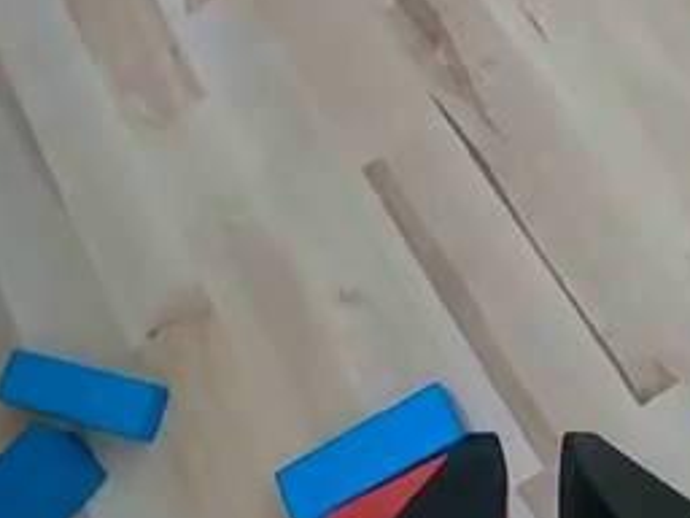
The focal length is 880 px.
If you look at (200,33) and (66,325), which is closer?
(66,325)

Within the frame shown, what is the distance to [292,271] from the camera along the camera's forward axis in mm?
392

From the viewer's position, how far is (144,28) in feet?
1.54

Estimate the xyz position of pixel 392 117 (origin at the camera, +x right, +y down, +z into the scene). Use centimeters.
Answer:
(2.3, -6.3, 40.1)

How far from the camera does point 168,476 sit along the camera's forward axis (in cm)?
38.1

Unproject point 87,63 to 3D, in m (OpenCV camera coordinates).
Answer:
(-0.127, -0.098, 0.473)

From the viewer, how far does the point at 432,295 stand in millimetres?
366

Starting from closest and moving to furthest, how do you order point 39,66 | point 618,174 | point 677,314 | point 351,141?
1. point 677,314
2. point 618,174
3. point 351,141
4. point 39,66

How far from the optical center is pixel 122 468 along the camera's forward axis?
39.0 cm

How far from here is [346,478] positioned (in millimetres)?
336

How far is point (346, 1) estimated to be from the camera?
1.411ft

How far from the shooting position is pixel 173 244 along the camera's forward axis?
0.42m

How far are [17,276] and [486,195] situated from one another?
230mm

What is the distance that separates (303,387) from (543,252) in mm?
115

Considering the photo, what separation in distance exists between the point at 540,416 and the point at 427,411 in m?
0.04

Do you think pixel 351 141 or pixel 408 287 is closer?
pixel 408 287

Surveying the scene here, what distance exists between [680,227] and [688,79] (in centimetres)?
6.6

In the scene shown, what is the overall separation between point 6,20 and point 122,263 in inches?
6.61

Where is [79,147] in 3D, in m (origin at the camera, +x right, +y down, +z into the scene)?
(-0.128, -0.054, 0.457)

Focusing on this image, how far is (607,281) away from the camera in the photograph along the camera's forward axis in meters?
0.34

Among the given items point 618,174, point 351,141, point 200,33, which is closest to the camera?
point 618,174

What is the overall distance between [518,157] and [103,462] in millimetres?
223

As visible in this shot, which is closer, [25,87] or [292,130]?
[292,130]
